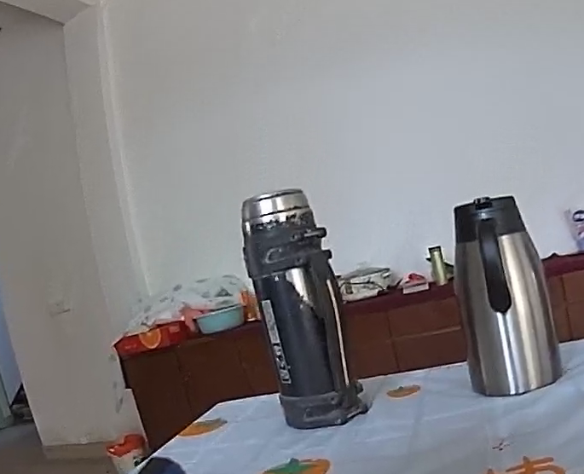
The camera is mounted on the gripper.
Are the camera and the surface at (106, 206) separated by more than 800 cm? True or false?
false
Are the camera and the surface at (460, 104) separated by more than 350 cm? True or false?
false
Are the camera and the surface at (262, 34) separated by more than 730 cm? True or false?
false
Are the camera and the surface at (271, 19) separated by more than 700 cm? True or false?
false
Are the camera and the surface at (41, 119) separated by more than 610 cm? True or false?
false
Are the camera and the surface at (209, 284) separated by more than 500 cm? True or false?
false
